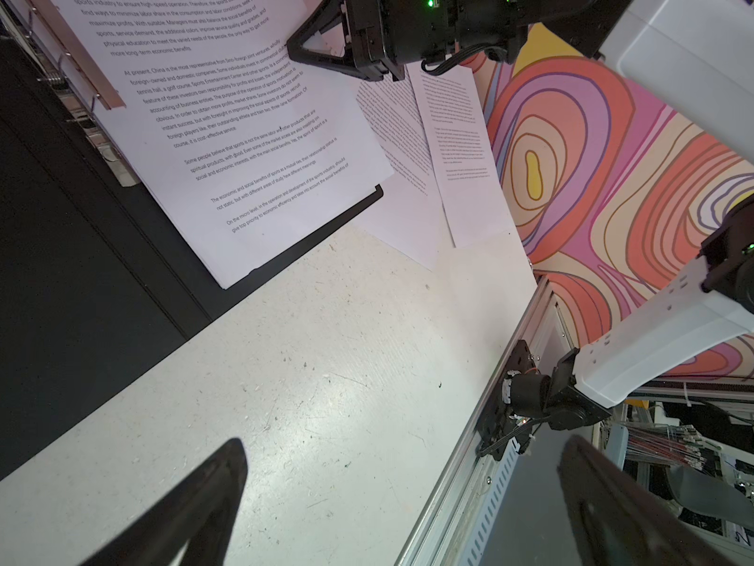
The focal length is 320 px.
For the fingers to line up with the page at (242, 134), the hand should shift 13.8 cm left.
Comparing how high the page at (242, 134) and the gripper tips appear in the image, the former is higher.
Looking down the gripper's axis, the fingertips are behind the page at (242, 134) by 24.8 cm.
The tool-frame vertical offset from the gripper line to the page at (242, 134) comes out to 6.9 cm up.
